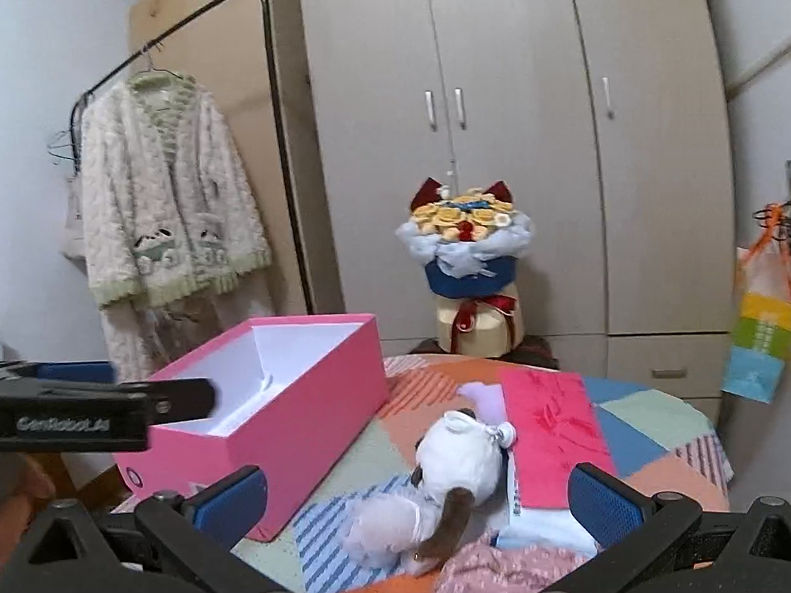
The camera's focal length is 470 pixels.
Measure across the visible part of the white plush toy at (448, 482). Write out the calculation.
Actual size ≈ 16.3 cm
Edges: (366, 565), (509, 423)
Size in the image = √((509 − 366)² + (565 − 423)²) = 202 px
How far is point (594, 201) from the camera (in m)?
1.025
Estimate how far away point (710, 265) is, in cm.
99.3
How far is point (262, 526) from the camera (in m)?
0.370
